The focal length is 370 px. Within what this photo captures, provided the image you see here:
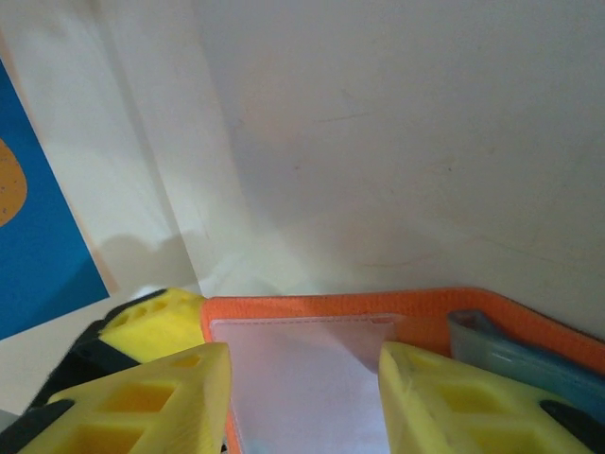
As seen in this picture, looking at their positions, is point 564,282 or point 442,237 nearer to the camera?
point 564,282

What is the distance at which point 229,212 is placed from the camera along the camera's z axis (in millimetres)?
257

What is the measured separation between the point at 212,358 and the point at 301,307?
27mm

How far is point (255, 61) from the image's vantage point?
14.0 cm

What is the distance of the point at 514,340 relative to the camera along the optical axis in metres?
0.08

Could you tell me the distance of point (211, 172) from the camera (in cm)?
26.1

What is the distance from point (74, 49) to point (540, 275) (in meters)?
0.59

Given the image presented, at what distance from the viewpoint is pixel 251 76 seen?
0.15 metres

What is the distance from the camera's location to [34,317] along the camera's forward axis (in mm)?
518

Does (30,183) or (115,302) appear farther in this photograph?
(115,302)

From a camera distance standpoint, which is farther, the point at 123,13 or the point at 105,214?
the point at 105,214

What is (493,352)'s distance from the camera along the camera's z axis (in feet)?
0.25

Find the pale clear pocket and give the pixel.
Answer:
(302,377)

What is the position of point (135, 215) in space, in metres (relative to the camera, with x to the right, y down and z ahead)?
(-0.249, -0.018, 0.559)

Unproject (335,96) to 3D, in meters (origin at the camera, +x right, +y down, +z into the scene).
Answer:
(0.010, -0.037, 0.104)

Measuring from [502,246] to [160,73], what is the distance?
0.29 m

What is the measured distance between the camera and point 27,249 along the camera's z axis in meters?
0.50

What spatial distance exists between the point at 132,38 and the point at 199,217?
179 mm
